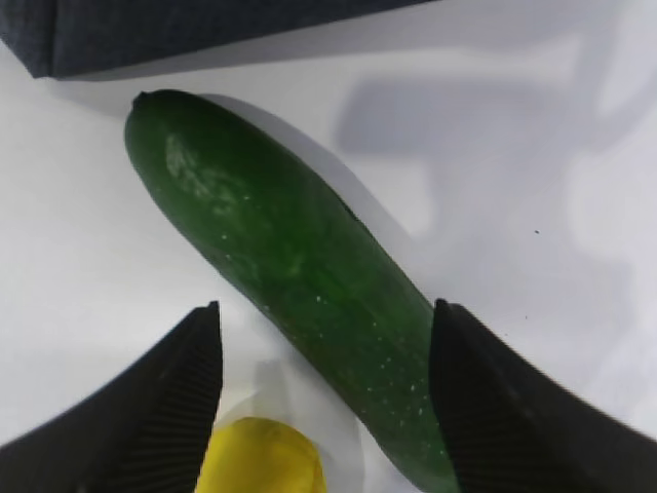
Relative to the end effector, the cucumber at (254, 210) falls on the left.
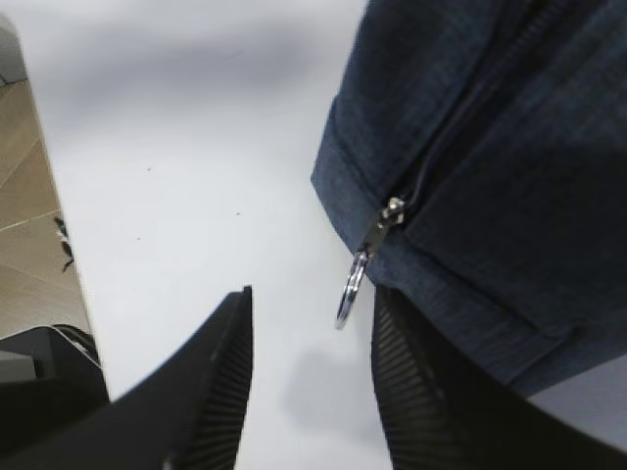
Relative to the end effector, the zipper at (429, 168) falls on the right.
